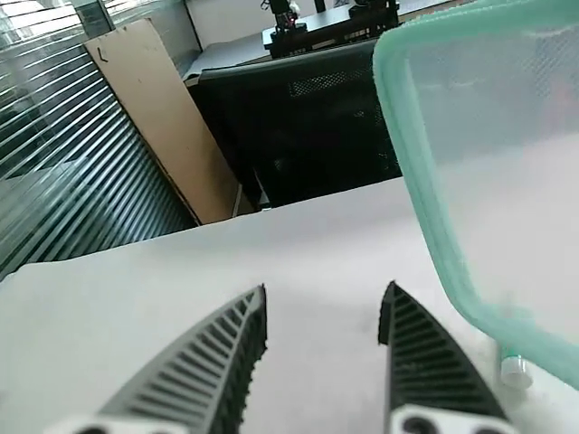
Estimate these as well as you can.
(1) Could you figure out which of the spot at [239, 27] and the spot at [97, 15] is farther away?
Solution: The spot at [239, 27]
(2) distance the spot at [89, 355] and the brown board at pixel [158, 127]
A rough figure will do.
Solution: About 74 cm
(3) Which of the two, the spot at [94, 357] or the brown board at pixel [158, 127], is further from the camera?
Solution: The brown board at pixel [158, 127]
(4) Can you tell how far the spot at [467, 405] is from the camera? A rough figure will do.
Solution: About 9 cm
